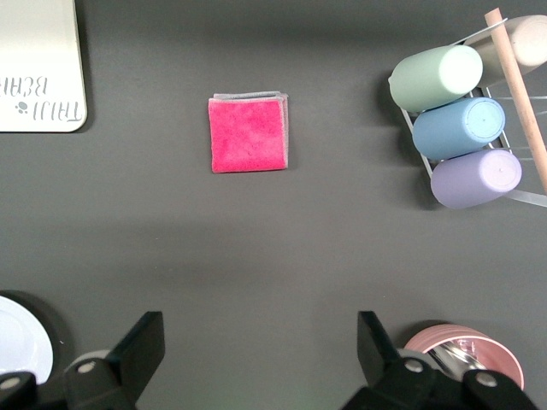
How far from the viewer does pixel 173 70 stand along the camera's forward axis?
0.515 m

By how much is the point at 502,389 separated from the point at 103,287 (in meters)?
0.631

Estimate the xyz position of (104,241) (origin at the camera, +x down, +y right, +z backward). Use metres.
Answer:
(0.061, -0.298, -0.573)

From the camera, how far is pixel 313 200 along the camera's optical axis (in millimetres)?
554

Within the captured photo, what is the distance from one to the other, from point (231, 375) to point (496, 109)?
1.977ft

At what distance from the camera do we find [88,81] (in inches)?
20.46

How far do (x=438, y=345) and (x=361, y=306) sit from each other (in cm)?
13.6

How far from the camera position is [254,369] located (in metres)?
0.620

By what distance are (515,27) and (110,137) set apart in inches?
22.44

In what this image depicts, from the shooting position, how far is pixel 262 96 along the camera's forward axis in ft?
1.674

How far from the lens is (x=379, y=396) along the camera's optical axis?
3.33 inches

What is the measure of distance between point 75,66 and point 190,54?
7.13 inches

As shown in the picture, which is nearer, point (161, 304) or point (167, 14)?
point (167, 14)

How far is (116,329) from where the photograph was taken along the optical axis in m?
0.608

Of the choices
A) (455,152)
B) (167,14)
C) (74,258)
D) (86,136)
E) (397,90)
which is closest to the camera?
(455,152)

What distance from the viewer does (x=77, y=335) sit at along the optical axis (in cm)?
61.2

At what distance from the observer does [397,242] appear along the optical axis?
22.34 inches

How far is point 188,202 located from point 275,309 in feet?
0.803

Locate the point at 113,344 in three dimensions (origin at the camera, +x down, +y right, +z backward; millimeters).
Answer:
(260, -305, -615)

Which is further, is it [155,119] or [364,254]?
[364,254]

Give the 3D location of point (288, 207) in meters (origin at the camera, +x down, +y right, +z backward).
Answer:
(0.003, 0.021, -0.557)

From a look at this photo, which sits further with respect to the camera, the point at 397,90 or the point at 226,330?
the point at 226,330

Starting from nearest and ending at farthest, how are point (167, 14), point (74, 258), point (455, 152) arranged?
point (455, 152) < point (167, 14) < point (74, 258)
